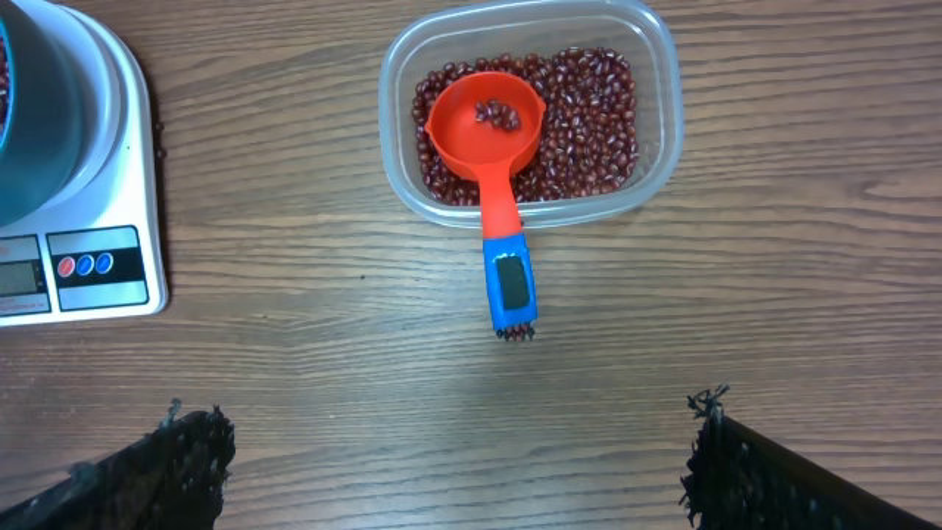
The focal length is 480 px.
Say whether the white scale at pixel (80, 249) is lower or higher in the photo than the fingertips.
higher
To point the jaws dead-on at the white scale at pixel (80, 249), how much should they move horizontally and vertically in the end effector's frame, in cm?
26.9 cm left, 5.7 cm down
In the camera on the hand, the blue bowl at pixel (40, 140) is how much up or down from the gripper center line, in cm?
2.3 cm up
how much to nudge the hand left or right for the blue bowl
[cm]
23.9 cm left
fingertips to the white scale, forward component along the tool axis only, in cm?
22.8 cm
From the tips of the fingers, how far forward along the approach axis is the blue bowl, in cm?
19.5 cm
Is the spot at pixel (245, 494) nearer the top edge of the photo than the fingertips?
no
